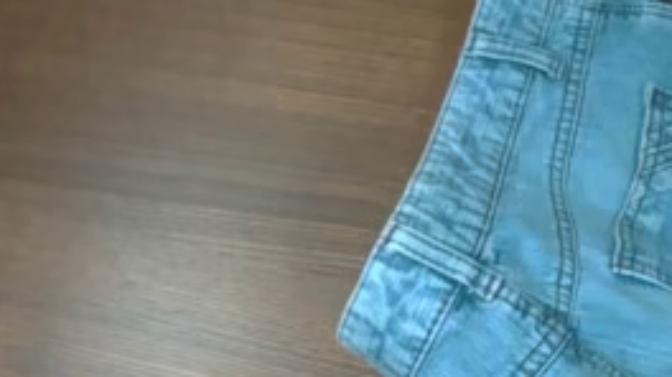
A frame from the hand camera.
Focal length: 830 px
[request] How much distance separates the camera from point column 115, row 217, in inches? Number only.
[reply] 17.5
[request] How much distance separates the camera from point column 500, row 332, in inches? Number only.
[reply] 13.6
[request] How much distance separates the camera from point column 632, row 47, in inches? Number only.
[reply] 17.1
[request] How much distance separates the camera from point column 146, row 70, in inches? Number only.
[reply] 18.5
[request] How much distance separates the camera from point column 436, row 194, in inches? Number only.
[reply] 14.4
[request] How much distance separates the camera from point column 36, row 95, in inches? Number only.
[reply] 18.6
